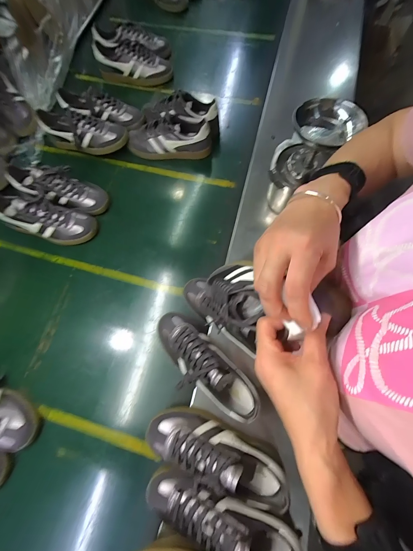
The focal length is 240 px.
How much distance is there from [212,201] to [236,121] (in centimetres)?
41.7

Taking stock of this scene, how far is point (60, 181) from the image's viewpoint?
0.647 m

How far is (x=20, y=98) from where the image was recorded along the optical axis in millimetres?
791

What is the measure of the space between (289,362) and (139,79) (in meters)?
1.127

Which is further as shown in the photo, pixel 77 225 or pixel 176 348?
pixel 77 225

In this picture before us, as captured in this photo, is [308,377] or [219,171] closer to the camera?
[308,377]

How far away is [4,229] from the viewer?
757mm

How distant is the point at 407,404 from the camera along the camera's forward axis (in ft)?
0.540

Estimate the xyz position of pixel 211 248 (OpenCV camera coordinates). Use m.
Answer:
(0.013, -0.074, 0.650)

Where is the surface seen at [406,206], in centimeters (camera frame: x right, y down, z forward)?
(18.1, -6.2, 21.3)

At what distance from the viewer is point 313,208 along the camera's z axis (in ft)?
0.766

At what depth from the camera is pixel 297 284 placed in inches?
8.03

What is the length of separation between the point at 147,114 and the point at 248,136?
0.375m

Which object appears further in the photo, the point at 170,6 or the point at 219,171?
the point at 170,6

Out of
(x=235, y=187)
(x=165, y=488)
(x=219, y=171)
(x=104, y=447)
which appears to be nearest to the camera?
(x=165, y=488)

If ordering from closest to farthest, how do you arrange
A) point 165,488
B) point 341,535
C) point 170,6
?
point 341,535, point 165,488, point 170,6

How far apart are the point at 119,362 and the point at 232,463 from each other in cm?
33.3

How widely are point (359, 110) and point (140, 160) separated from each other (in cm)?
60.9

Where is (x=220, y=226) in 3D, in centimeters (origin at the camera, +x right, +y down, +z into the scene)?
(3.9, -13.7, 65.8)

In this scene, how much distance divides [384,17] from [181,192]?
2179 mm

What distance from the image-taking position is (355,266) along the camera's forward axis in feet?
0.833

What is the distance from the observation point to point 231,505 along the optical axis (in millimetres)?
404

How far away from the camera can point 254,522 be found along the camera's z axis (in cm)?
38.7
